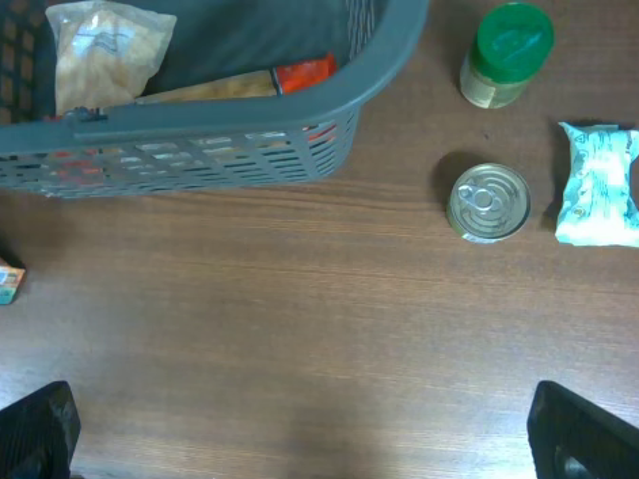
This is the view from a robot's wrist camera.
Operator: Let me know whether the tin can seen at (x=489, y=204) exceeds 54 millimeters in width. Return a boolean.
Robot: true
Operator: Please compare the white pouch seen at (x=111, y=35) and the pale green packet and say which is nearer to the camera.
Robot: pale green packet
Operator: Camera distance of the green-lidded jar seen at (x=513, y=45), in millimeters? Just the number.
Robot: 389
